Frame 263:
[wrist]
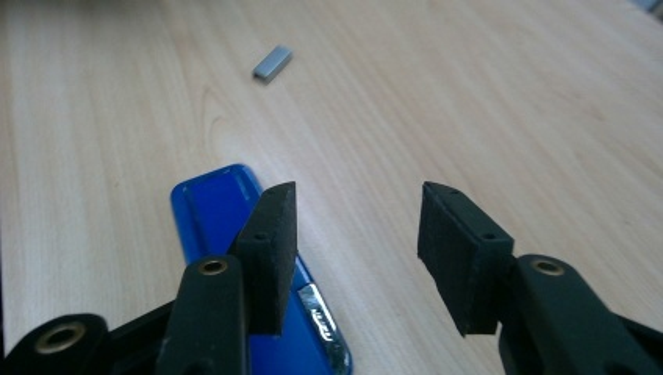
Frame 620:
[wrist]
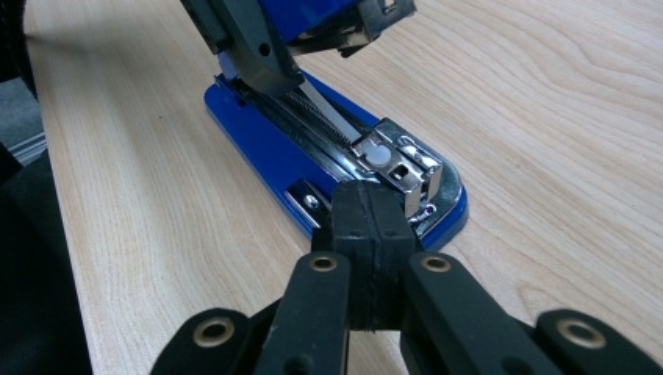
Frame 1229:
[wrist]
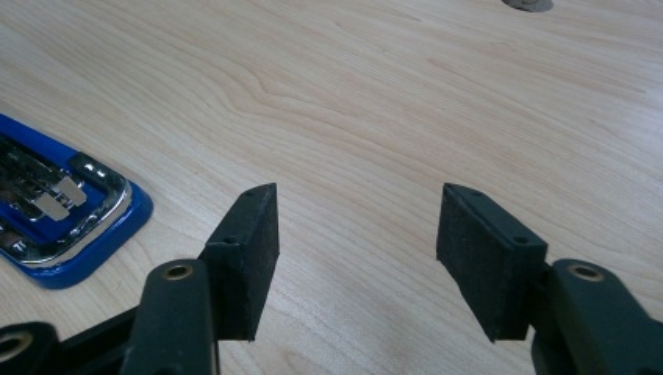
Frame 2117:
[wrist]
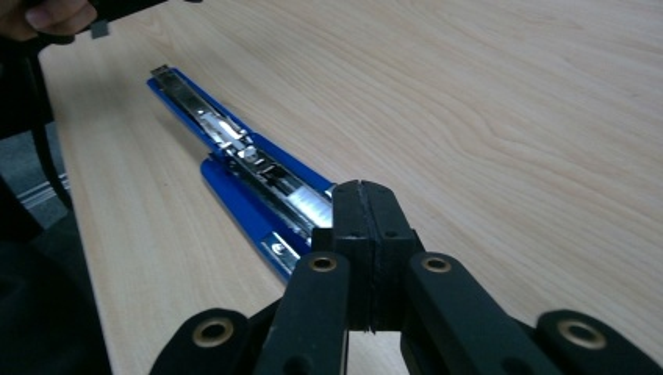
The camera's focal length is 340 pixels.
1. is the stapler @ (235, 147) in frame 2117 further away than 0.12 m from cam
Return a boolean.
true
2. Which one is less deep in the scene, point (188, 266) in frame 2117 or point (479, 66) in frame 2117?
point (188, 266) in frame 2117
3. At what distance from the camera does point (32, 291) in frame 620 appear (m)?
0.179 m
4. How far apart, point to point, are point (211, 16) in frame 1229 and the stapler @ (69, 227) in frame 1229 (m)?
0.230 m
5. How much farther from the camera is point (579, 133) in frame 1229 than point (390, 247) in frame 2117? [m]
0.137 m
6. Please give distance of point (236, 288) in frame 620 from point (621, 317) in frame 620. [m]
0.126 m
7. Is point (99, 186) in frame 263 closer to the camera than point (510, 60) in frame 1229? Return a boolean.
true
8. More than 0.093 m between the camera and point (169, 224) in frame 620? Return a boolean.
true
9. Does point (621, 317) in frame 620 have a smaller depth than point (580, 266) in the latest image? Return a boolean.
true
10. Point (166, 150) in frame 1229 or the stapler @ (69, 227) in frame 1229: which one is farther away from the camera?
point (166, 150) in frame 1229
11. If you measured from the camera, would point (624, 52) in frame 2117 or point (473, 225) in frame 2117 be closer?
point (473, 225) in frame 2117
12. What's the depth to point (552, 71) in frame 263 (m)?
0.302 m
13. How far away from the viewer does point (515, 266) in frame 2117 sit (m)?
0.164 m
